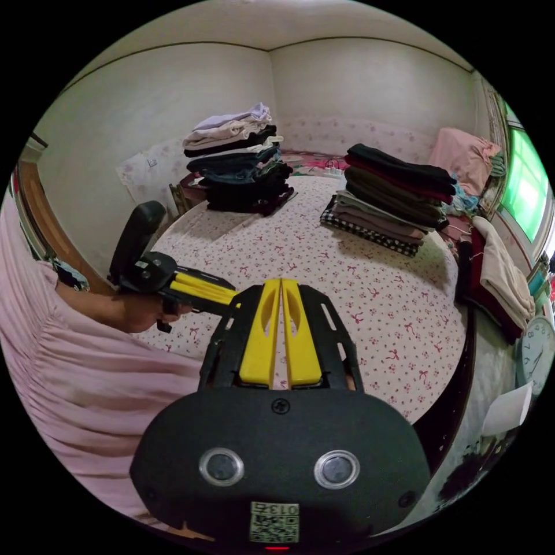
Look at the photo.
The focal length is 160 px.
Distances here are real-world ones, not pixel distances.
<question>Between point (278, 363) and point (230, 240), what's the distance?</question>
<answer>about 18.4 inches</answer>
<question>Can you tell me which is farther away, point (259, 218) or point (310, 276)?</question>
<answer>point (259, 218)</answer>
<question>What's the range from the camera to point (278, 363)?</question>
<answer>about 12.0 inches</answer>
